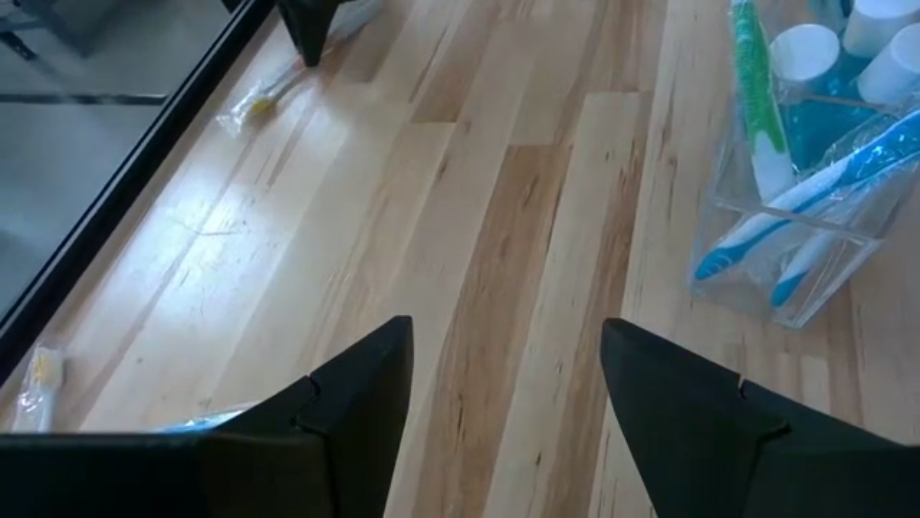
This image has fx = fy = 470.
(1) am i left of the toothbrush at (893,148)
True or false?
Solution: True.
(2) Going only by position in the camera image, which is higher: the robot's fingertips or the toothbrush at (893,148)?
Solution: The toothbrush at (893,148).
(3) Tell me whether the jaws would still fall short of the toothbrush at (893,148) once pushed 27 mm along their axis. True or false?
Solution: True.
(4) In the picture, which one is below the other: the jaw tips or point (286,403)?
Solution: Point (286,403).
